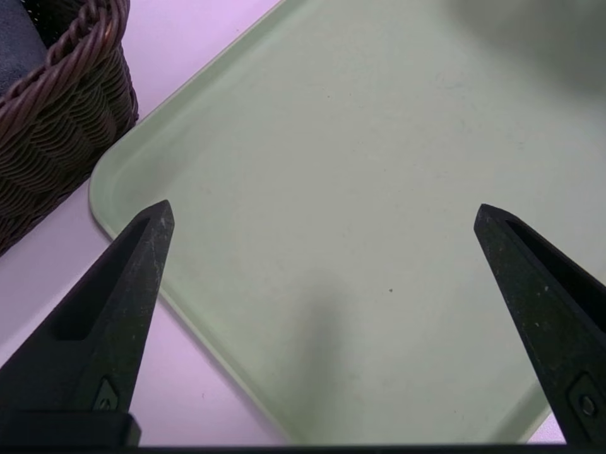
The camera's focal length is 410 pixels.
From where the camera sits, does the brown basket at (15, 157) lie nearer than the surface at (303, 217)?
Yes
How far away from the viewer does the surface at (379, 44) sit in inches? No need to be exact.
About 11 inches
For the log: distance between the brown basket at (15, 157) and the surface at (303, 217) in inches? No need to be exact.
About 6 inches
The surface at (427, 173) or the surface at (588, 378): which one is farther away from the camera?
The surface at (427, 173)
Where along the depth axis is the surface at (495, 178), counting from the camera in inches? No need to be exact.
About 9 inches
